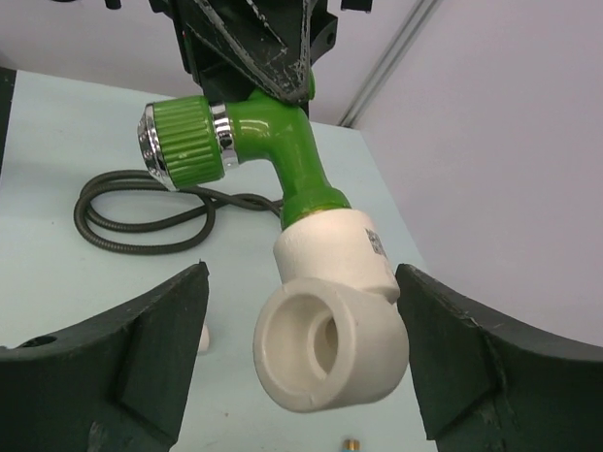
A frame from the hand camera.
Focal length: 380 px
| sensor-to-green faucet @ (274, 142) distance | 15.8 centimeters. |
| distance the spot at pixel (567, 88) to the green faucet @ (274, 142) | 57.6 centimeters. |
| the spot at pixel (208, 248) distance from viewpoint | 56.5 centimeters. |
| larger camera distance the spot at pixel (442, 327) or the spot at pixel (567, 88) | The spot at pixel (567, 88). |
